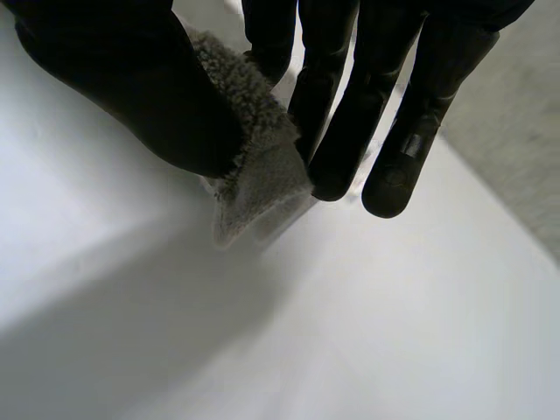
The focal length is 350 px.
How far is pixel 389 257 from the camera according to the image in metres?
0.32

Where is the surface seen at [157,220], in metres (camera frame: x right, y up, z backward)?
(-0.073, -0.008, -0.211)

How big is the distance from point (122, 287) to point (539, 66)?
66.0 cm

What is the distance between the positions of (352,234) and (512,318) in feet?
0.80

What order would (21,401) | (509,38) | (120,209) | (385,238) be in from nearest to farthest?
(21,401), (120,209), (385,238), (509,38)

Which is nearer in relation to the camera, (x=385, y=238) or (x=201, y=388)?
(x=201, y=388)

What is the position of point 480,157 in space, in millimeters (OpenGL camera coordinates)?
(372, 90, -625)

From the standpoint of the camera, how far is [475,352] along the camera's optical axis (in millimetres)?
320

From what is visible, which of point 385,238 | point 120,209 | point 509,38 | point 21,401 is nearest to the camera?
point 21,401

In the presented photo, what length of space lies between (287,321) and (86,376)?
11.7 cm

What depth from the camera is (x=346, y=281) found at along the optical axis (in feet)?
0.90

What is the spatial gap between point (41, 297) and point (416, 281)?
29.6 cm

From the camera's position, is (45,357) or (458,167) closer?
(45,357)

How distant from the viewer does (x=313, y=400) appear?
206mm

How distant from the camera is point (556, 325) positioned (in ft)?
1.51

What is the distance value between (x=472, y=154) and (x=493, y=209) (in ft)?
0.37

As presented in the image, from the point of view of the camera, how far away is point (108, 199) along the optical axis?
201 mm

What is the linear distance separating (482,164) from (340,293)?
1.667ft

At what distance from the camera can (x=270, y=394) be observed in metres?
0.19

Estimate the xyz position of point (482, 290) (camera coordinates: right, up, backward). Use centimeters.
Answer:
(23.5, -9.6, -39.1)

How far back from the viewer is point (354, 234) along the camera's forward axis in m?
0.32

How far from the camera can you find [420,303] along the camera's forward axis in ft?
1.02

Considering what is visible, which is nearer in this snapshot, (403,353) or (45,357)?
(45,357)
